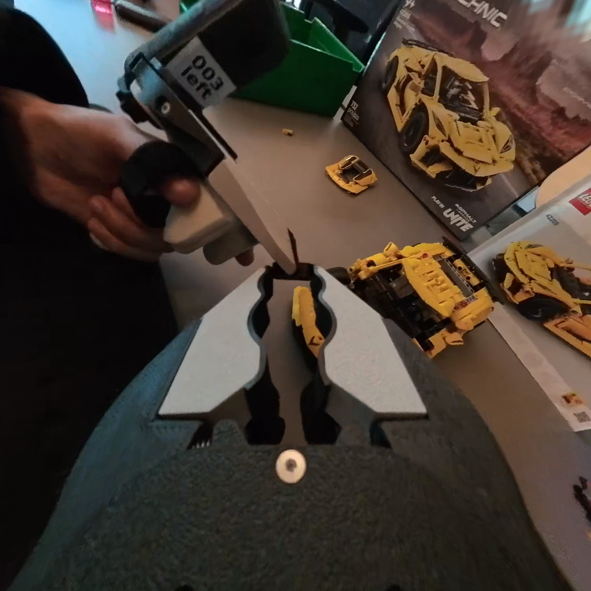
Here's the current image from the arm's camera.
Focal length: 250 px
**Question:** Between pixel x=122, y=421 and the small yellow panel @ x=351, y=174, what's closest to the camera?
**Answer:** Pixel x=122, y=421.

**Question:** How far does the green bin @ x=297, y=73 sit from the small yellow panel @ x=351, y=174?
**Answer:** 204 mm.

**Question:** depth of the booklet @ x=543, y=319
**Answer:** 339 mm.

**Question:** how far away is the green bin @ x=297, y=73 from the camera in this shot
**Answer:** 446 mm.

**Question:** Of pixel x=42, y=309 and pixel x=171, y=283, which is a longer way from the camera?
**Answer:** Pixel x=171, y=283.

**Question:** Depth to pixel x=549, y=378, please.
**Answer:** 340 mm.

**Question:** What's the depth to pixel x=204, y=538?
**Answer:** 41 mm.

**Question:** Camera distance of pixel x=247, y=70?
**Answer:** 177 mm.

